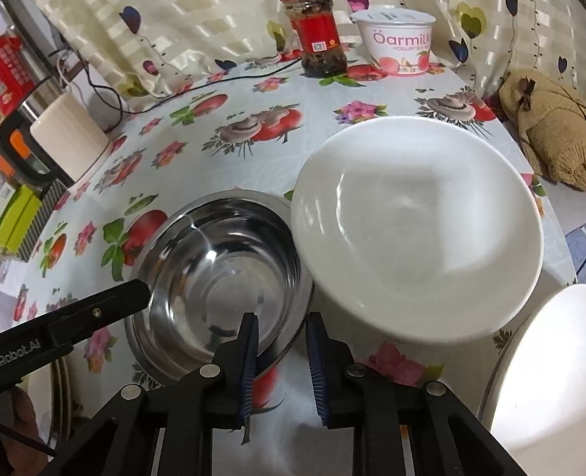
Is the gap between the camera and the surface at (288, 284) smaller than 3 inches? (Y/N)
N
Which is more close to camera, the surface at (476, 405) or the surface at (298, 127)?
the surface at (476, 405)
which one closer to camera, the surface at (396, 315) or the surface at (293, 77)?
the surface at (396, 315)
